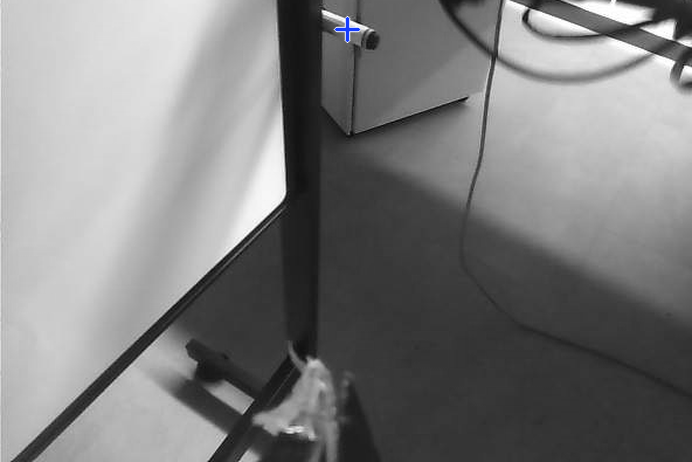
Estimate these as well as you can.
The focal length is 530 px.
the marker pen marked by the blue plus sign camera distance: 16.9in
